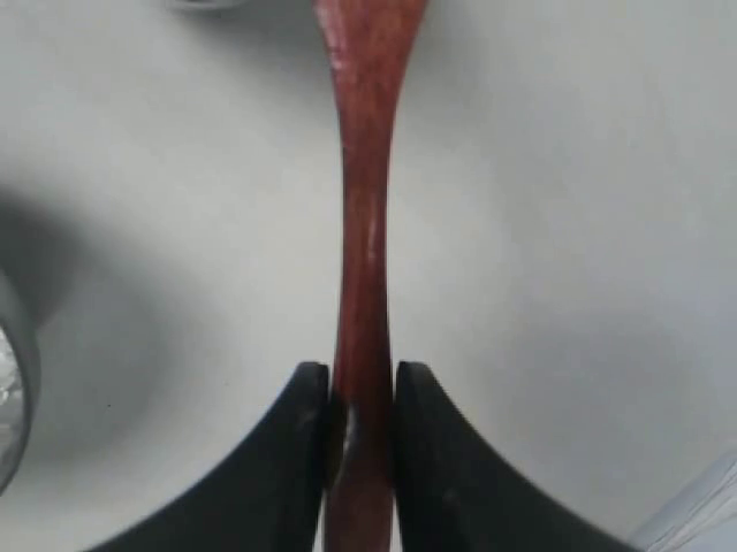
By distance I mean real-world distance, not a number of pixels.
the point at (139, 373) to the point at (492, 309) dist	166 mm.
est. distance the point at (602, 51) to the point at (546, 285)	113 mm.
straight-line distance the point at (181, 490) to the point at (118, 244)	133 mm.
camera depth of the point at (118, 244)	215 mm.
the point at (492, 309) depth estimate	285 mm.
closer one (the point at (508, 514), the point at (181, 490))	The point at (508, 514).
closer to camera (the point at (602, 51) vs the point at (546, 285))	The point at (602, 51).
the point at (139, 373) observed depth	242 mm.
